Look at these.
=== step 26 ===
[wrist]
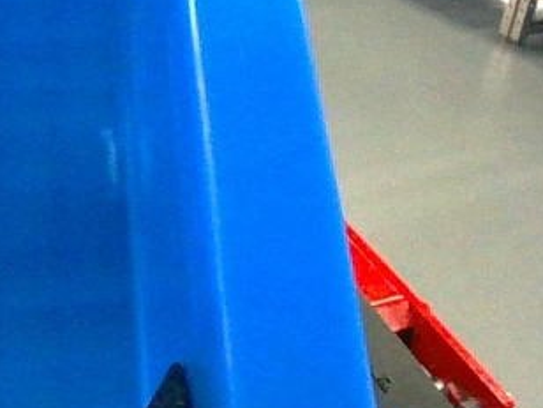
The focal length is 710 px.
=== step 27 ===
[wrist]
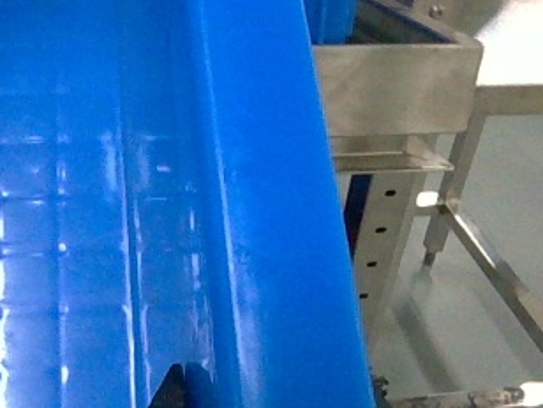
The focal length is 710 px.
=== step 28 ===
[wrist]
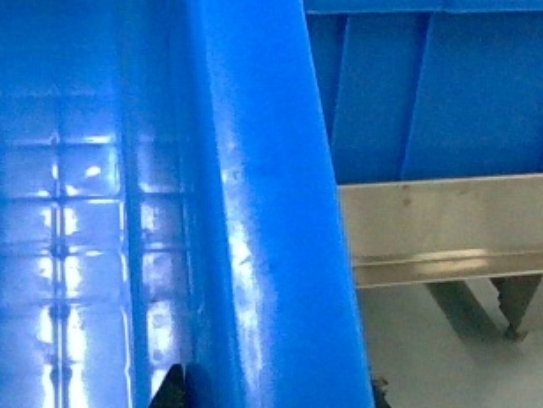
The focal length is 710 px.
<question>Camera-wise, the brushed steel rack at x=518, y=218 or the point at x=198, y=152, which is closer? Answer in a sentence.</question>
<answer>Between the brushed steel rack at x=518, y=218 and the point at x=198, y=152, the one closer to the camera is the point at x=198, y=152.</answer>
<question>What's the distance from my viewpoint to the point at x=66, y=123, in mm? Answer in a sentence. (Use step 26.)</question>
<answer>From where the picture was taken, the point at x=66, y=123 is about 248 millimeters away.</answer>
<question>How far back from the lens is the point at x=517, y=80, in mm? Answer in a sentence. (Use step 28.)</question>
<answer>The picture puts the point at x=517, y=80 at a depth of 600 millimeters.</answer>
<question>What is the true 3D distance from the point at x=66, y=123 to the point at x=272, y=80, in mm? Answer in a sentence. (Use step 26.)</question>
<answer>The segment joining the point at x=66, y=123 and the point at x=272, y=80 has a length of 182 millimeters.</answer>
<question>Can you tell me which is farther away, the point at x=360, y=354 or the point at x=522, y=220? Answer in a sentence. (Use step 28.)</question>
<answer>Between the point at x=360, y=354 and the point at x=522, y=220, the more distant from the lens is the point at x=522, y=220.</answer>
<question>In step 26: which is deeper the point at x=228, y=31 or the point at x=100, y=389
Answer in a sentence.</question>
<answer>Out of the point at x=228, y=31 and the point at x=100, y=389, the one further from the camera is the point at x=100, y=389.</answer>
